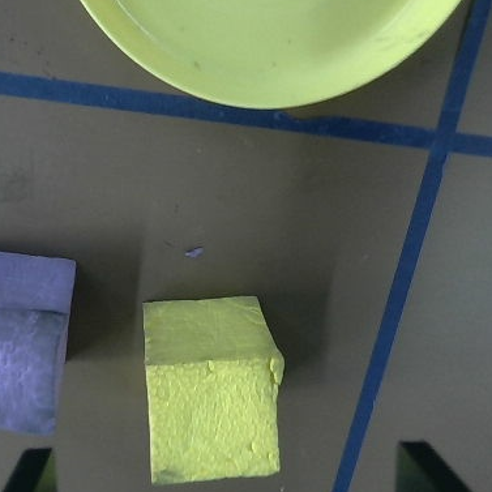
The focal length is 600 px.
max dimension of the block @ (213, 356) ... 3 inches
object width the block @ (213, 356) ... 2 inches
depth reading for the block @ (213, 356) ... 10 inches
